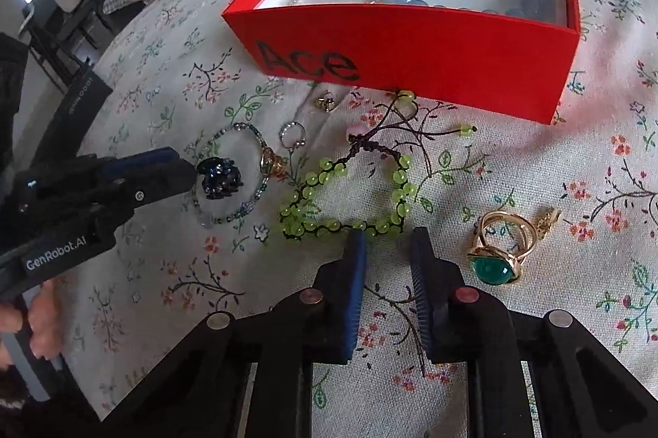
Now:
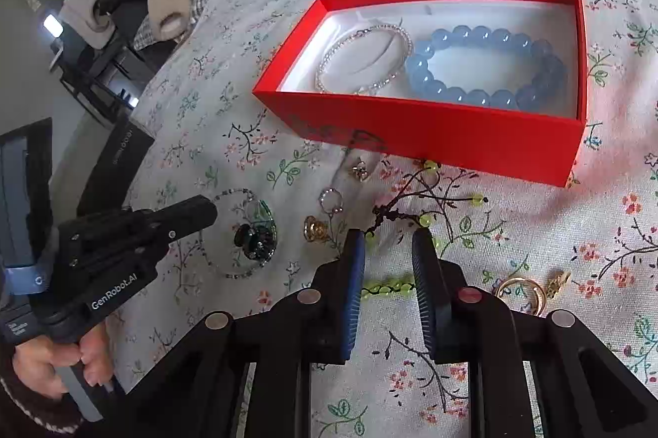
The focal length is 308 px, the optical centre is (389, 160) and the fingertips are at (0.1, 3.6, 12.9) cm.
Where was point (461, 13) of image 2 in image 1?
out of view
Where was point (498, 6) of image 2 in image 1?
out of view
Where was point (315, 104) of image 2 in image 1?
[289, 19]
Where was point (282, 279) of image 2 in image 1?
[232, 222]
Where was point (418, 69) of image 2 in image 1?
out of view
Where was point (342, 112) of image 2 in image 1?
[317, 27]
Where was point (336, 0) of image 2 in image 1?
out of view
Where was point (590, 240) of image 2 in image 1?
[580, 178]
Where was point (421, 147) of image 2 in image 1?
[397, 72]
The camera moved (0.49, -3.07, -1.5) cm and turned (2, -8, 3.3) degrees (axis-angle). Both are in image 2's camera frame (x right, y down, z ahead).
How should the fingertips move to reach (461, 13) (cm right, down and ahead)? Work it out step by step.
Same point in image 1: out of view, so can't triangulate
Depth by eye ≈ 16.0 cm
Right of the camera ≈ 4.1 cm
Down from the camera ≈ -8.5 cm
From the fingertips = (right, down, depth) − fingertips = (4.1, -8.5, 16.0) − (0.1, 3.6, 12.9) = (4.0, -12.1, 3.1) cm
Is that point where the fingertips would close? no
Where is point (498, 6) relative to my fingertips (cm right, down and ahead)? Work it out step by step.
Same point in image 1: out of view, so can't triangulate
Depth by eye ≈ 14.8 cm
Right of the camera ≈ 6.1 cm
Down from the camera ≈ -8.6 cm
From the fingertips = (right, down, depth) − fingertips = (6.1, -8.6, 14.8) − (0.1, 3.6, 12.9) = (6.0, -12.2, 1.9) cm
Is that point where the fingertips would close? no
